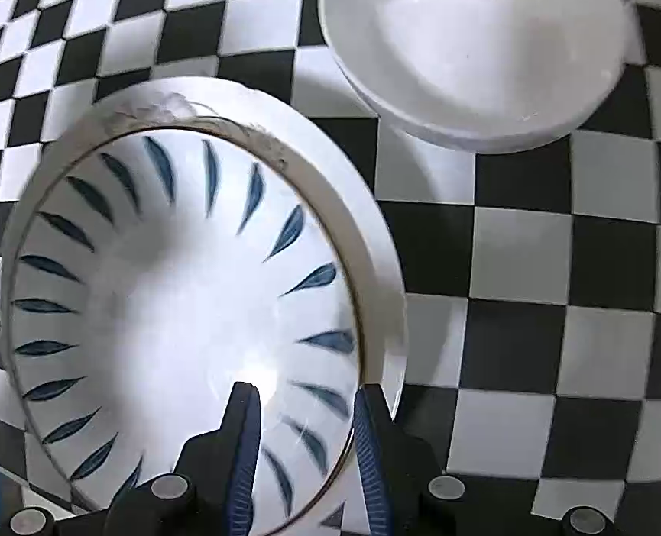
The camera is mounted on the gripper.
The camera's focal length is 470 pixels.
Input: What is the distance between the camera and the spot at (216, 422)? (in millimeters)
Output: 192 mm.
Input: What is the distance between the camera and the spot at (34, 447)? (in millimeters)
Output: 250 mm.
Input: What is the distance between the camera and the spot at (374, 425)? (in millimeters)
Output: 99 mm.
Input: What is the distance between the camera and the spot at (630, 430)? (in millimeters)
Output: 169 mm.
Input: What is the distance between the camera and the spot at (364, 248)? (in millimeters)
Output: 155 mm.
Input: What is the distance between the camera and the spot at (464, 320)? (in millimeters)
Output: 191 mm.
